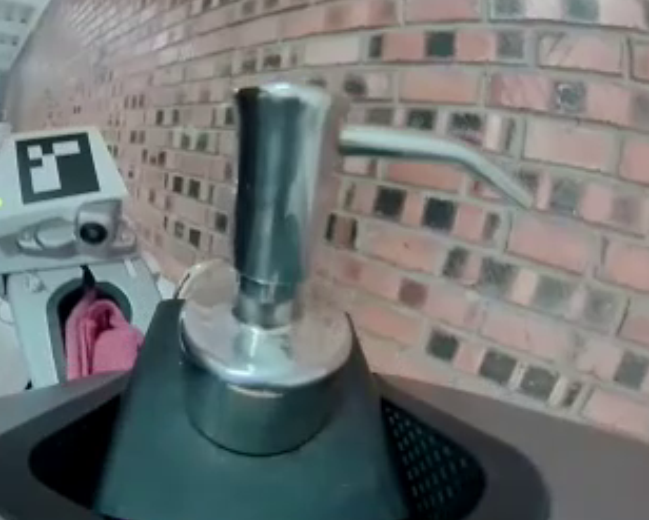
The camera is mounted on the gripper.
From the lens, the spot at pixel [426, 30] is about 40.4 cm away.
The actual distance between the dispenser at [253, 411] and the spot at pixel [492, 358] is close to 47.4 cm.
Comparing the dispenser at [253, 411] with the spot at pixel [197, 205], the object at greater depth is the spot at pixel [197, 205].
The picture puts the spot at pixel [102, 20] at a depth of 97.2 cm.
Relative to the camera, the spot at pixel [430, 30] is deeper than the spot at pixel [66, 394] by 33.7 cm.
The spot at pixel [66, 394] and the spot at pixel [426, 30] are 55.2 cm apart.
